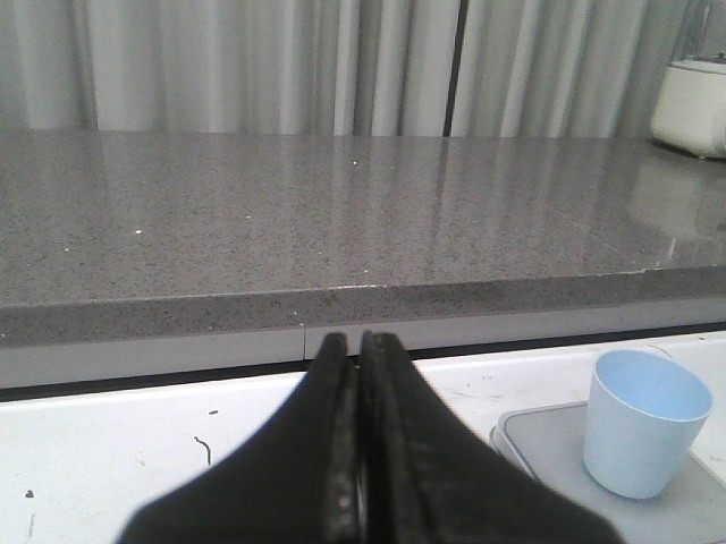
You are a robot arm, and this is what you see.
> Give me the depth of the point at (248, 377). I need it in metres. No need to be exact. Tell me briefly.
From where the picture was taken, the point at (248, 377) is about 0.55 metres away.
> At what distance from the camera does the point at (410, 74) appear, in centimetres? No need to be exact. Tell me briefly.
The point at (410, 74) appears at a camera distance of 117 centimetres.
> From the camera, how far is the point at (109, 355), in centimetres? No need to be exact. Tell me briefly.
From the lens, the point at (109, 355) is about 51 centimetres away.
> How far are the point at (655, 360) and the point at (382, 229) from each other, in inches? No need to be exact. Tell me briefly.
Measured in 3D, the distance from the point at (655, 360) to the point at (382, 229) is 14 inches.
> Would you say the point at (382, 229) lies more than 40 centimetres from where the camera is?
Yes
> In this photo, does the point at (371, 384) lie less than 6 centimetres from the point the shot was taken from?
No
